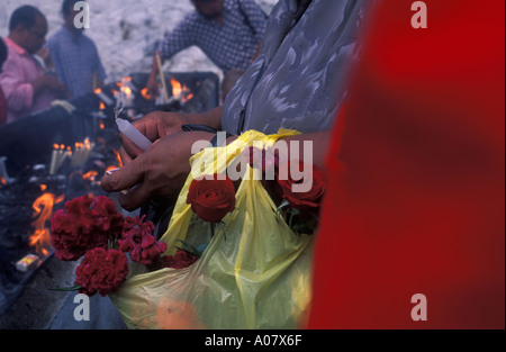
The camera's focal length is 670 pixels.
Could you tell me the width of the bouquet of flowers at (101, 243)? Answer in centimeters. I'd put it at 13.4 cm.
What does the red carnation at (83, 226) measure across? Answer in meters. Around 0.089 m, I'd say.
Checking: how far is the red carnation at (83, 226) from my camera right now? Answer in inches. Maybe 31.9 in.
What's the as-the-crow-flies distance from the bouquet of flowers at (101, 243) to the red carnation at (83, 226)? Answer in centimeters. It's about 3.9 cm.
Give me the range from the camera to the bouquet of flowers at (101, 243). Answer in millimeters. About 838 mm from the camera.
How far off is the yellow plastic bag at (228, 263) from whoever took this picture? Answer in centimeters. That's 78.8 cm.
